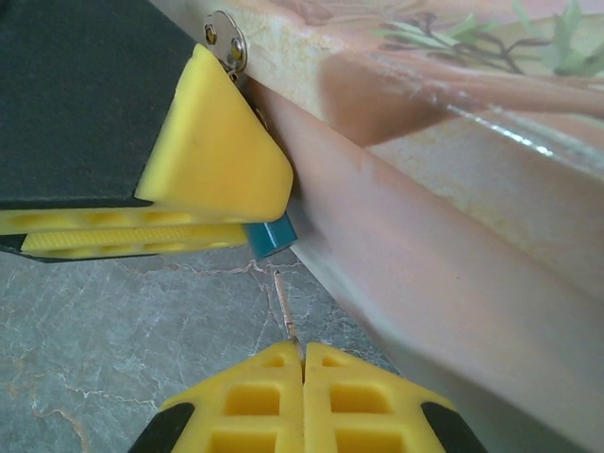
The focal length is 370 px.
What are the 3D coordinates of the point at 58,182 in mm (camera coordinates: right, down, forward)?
(-42, -7, 62)

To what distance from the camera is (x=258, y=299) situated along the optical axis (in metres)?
0.205

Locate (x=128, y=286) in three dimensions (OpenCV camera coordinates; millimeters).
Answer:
(-119, 42, 246)

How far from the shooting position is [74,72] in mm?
66

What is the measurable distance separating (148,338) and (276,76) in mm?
190

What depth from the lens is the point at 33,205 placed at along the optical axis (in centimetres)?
6.1

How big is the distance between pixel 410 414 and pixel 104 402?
207 millimetres

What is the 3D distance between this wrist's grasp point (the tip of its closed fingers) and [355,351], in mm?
86

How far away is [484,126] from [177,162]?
5.3 centimetres

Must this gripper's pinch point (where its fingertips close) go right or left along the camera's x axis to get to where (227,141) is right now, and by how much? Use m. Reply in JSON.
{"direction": "left", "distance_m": 0.017}

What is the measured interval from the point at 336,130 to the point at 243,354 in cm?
15.2

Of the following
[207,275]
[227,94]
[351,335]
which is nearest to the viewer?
[227,94]

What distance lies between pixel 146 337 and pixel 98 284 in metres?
0.069

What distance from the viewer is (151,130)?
0.229 ft

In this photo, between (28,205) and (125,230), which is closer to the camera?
(28,205)

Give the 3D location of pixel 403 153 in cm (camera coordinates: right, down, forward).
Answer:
(1.6, -1.2, 6.1)

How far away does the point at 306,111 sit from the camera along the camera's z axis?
3.26 inches

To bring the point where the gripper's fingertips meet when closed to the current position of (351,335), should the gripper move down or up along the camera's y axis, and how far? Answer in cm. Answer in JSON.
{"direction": "down", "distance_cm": 1.9}

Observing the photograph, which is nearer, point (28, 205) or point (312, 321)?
point (28, 205)

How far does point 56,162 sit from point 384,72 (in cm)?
5.7

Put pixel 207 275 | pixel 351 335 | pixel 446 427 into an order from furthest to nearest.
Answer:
pixel 207 275 → pixel 351 335 → pixel 446 427

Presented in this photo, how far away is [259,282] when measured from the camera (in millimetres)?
211

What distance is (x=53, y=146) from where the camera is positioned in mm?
62

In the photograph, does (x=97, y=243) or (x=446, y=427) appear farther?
(x=97, y=243)

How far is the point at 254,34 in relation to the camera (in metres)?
0.083

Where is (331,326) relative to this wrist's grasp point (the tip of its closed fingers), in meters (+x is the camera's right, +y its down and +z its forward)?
(0.012, 0.016, 0.089)

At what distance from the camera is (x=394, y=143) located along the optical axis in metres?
0.062
